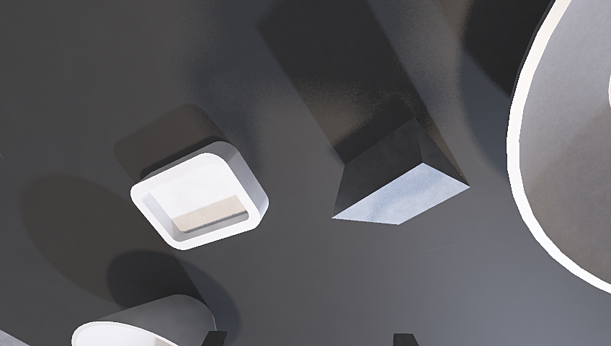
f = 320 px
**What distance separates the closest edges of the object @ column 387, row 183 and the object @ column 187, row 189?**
55 mm

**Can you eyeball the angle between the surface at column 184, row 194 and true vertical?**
90°

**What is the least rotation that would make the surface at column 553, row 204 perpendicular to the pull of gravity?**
52°

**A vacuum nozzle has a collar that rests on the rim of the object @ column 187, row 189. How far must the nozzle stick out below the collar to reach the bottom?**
9 mm

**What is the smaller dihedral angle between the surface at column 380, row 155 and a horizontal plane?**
90°

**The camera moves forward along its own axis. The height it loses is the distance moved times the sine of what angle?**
58°

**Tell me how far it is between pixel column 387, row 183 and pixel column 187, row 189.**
136 mm

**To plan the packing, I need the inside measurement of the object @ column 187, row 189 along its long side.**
66 mm

